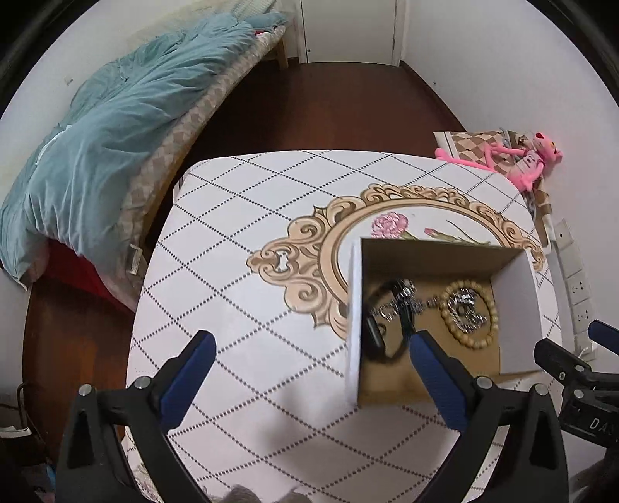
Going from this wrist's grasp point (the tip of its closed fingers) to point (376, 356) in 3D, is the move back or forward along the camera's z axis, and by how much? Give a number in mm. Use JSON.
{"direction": "forward", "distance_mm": 70}

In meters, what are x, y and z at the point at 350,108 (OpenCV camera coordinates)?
(0.224, -0.898, 1.151)

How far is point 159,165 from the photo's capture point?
15.48 inches

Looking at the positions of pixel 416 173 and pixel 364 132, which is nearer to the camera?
pixel 416 173

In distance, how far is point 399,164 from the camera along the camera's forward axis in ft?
1.004

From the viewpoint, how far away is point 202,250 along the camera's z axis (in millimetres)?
265

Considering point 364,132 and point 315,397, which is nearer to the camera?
point 315,397

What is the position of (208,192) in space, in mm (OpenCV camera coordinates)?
(-147, -100, 306)

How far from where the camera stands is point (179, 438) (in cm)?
16.9

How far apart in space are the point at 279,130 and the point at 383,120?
559 millimetres

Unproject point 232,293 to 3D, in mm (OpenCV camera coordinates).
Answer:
(-83, 32, 238)

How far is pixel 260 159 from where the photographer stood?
1.070 ft

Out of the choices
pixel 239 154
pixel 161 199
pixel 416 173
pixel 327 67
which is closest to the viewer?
pixel 416 173

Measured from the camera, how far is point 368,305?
220 millimetres

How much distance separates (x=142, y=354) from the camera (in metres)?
0.210

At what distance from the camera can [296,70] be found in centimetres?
152.2

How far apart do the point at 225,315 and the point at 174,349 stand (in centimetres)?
7.3

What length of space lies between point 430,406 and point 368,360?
0.267 ft

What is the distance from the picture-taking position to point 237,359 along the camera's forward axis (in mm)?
209

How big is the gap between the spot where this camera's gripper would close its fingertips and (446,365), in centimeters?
7.6

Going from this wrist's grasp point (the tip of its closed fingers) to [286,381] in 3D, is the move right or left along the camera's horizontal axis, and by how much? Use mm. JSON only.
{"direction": "left", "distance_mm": 23}

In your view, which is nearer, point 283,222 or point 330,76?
point 283,222

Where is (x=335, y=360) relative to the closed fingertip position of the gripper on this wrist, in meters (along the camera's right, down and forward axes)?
(0.022, 0.054, 0.073)

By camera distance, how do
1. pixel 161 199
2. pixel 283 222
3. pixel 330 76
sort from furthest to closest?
pixel 330 76 > pixel 161 199 > pixel 283 222

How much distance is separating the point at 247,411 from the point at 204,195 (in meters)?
0.278

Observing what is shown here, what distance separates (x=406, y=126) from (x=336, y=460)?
137.4 centimetres

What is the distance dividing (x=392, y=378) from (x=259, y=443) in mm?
139
